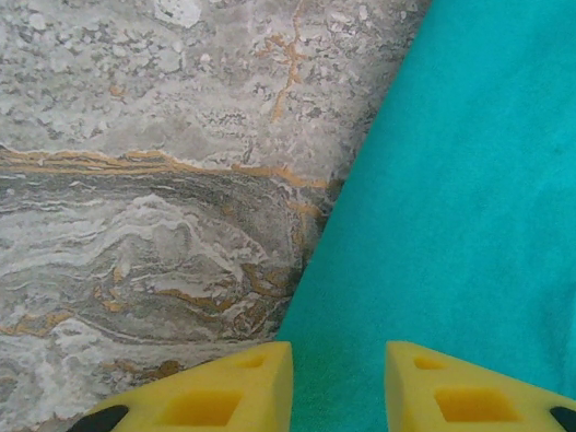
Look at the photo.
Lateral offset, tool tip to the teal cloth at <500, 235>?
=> 0.042 m right
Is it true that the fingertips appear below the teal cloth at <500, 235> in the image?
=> Yes
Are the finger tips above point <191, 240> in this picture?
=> No
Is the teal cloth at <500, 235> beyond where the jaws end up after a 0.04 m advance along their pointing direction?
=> No
